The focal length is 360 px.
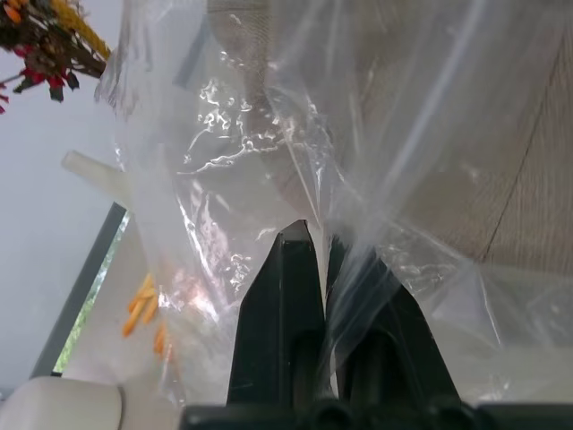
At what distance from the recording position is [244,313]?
65mm

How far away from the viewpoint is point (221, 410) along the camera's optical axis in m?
0.049

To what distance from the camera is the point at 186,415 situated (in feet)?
0.159

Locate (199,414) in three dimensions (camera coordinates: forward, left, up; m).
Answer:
(0.049, 0.012, -0.028)

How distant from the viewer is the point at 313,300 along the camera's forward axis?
0.065m

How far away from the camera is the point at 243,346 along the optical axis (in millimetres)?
60

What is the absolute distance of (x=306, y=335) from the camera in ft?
0.198

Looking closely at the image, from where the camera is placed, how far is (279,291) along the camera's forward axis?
2.66 inches

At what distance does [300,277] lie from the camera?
70mm

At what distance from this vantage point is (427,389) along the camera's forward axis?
0.058 m
